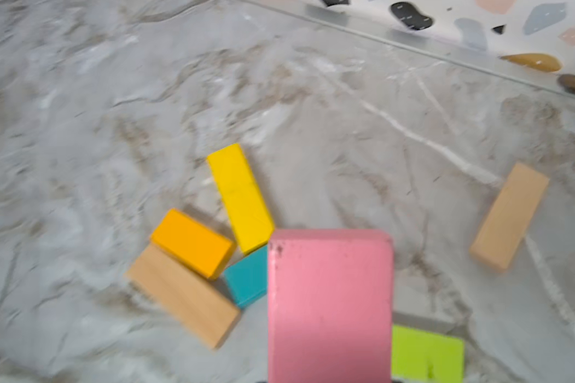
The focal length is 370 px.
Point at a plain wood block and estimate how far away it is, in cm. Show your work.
Pixel: (163, 279)
Edges: (138, 256), (228, 332)
Size in the image = √((228 - 138)² + (332 - 256)²) = 118 px
Actual size ≈ 9.0 cm
Depth = focal length × actual size / size in the image = 370 × 9.0 / 118 = 28.2 cm
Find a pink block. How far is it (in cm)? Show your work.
Pixel: (327, 268)
Edges: (268, 370), (390, 371)
Size in the image = √((390 - 268)² + (371 - 370)²) = 122 px
Actual size ≈ 2.7 cm
Depth = focal length × actual size / size in the image = 370 × 2.7 / 122 = 8.2 cm
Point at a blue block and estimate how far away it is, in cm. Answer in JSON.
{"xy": [247, 274], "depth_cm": 27.6}
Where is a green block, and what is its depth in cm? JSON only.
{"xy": [426, 354], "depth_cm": 25.3}
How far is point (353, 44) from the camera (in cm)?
38.8
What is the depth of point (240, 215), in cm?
29.5
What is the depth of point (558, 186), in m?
0.320
